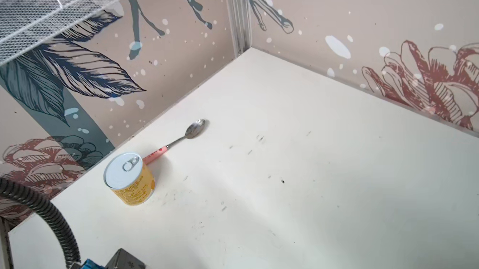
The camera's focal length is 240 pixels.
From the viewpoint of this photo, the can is 42.3 cm away.
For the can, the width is 9.3 cm.
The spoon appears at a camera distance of 52.7 cm.
